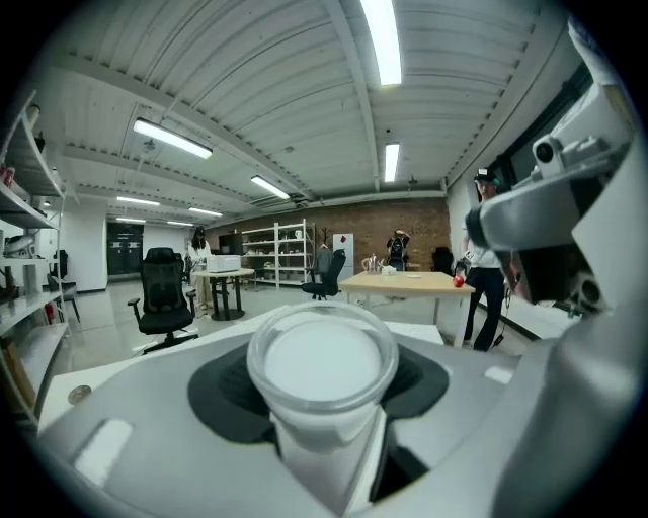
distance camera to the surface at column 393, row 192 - 3.05m
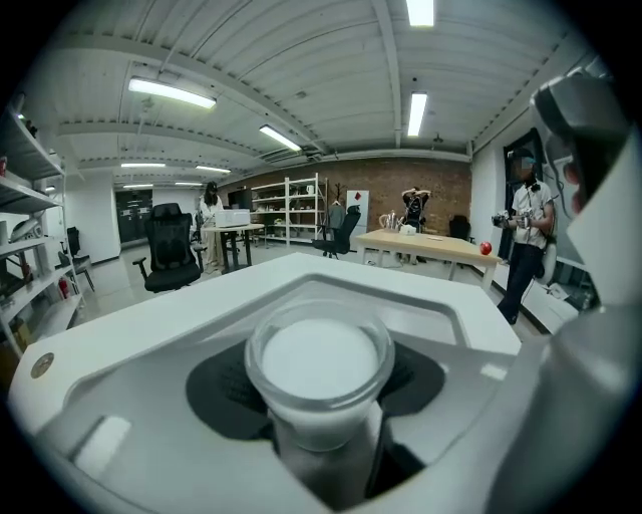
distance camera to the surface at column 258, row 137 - 2.58m
